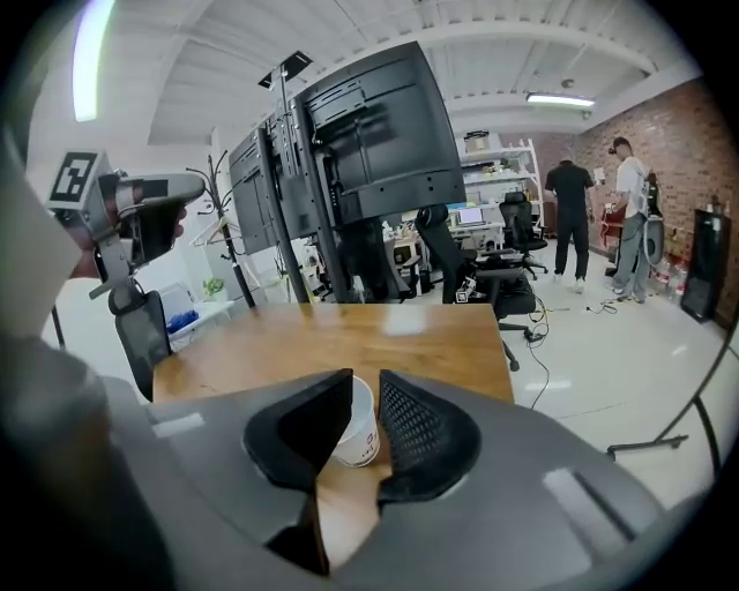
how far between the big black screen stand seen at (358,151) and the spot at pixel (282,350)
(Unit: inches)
Best guess: 25.0 inches.

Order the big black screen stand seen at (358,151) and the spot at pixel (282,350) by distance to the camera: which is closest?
The spot at pixel (282,350) is closer to the camera.

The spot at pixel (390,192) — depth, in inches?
About 19.1 inches.

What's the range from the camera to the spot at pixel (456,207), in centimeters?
Roughly 236.9 centimeters from the viewpoint.

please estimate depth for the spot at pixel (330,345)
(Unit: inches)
About 13.8 inches.

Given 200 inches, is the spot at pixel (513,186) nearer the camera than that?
yes

